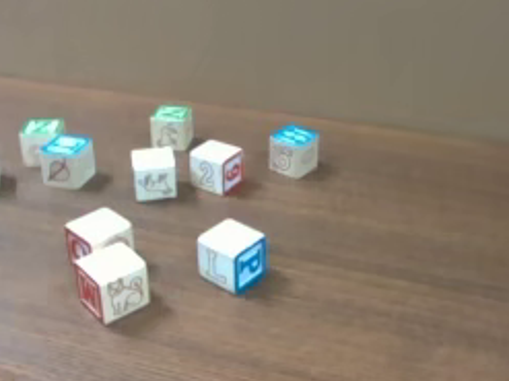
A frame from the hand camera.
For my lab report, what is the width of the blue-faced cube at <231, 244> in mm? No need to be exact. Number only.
45
